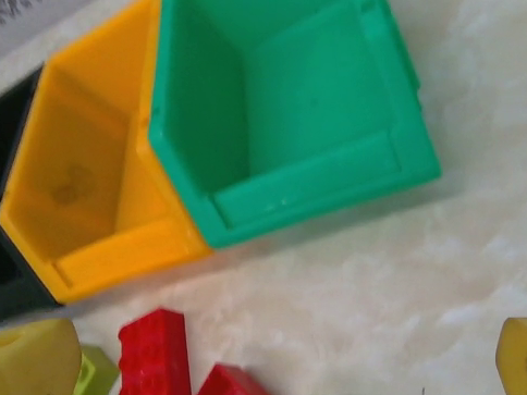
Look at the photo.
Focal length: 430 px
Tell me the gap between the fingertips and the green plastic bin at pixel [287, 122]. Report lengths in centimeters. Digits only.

19.4

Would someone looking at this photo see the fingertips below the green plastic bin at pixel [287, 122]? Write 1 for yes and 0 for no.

1

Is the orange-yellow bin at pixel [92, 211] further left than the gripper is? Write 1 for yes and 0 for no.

1

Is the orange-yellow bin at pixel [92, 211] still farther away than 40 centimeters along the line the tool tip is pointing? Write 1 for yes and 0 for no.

0

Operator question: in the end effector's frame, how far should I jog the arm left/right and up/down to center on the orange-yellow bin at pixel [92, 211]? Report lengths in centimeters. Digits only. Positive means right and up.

-13.8, -8.0

